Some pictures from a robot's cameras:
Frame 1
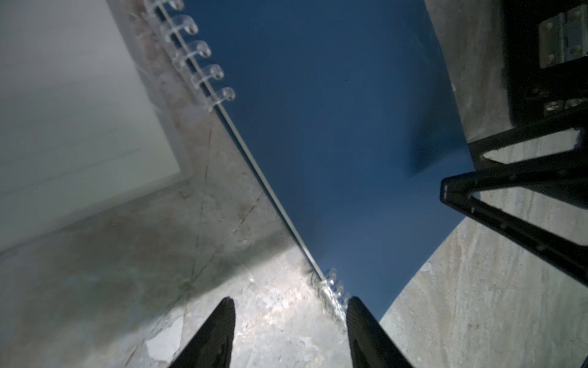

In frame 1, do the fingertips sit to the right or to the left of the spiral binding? right
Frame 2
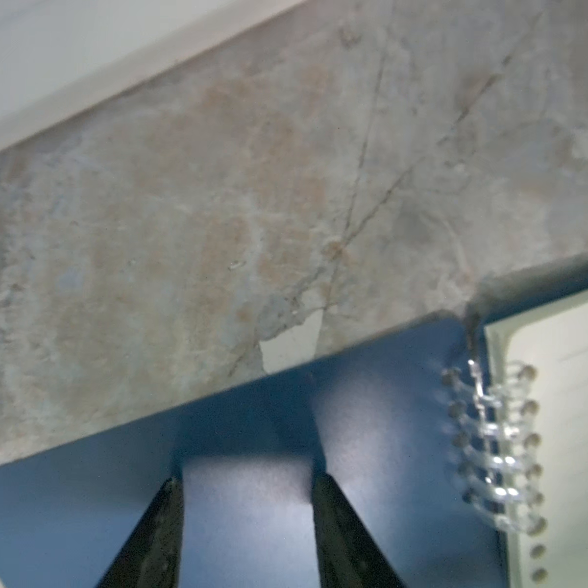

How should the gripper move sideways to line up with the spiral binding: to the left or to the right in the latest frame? right
